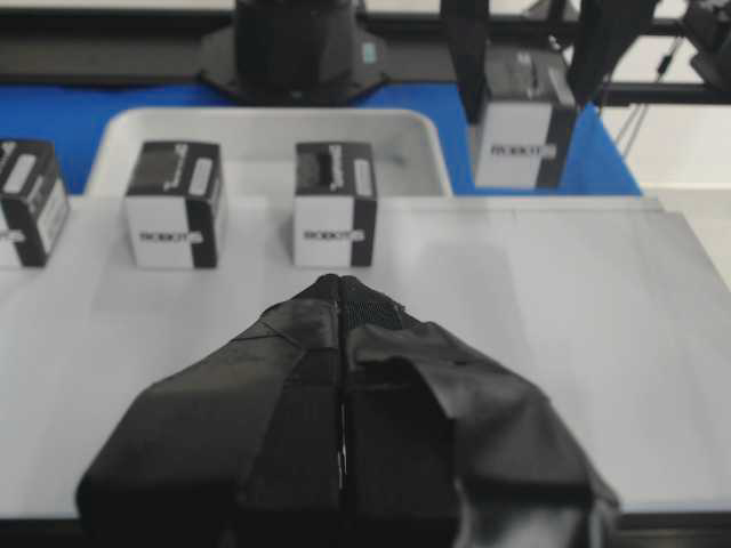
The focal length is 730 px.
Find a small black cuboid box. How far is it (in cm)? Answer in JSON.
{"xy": [336, 194], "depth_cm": 41.9}
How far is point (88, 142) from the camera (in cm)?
67.6
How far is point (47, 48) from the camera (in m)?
0.808
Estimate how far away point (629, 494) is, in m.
0.346
